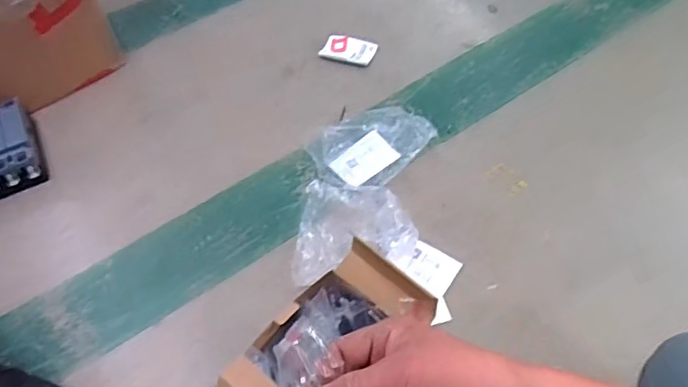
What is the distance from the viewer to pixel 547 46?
3.635ft

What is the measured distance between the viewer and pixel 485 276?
0.85m

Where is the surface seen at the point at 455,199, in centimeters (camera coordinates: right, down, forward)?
(17.9, 0.9, 90.7)

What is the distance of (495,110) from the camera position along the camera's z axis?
102.5 centimetres

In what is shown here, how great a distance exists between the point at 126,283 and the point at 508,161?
0.65 metres

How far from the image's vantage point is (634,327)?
2.515 ft

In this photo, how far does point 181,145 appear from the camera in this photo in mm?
1051

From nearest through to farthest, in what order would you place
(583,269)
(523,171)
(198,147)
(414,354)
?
(414,354) → (583,269) → (523,171) → (198,147)

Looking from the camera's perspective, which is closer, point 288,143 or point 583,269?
point 583,269

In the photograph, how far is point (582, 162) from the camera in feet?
3.02

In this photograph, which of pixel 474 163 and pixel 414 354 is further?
pixel 474 163

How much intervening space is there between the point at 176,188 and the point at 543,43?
0.76m

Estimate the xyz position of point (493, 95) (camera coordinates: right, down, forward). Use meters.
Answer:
(0.275, -0.181, 1.044)

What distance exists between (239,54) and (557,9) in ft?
2.21

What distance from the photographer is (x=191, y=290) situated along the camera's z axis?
0.86 meters

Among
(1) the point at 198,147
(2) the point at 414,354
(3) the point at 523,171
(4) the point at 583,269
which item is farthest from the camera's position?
(1) the point at 198,147

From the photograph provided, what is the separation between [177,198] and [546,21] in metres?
0.81

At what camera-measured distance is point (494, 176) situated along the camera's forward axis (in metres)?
0.93

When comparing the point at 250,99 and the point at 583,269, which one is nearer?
the point at 583,269

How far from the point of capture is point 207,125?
1073 millimetres

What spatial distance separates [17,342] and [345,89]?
0.69m

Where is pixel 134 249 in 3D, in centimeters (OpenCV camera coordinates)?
(-32.7, 8.7, 88.4)

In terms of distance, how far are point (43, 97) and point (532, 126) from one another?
893mm
